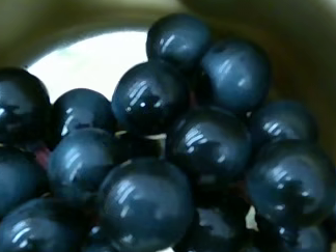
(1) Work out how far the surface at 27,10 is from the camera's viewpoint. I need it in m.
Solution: about 0.120 meters
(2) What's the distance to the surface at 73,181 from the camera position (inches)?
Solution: about 3.8 inches
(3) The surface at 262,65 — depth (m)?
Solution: about 0.106 meters
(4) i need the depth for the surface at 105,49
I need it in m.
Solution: about 0.143 meters
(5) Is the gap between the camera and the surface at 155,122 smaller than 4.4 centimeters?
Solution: no
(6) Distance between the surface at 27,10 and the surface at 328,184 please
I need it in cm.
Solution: about 9.6 centimeters
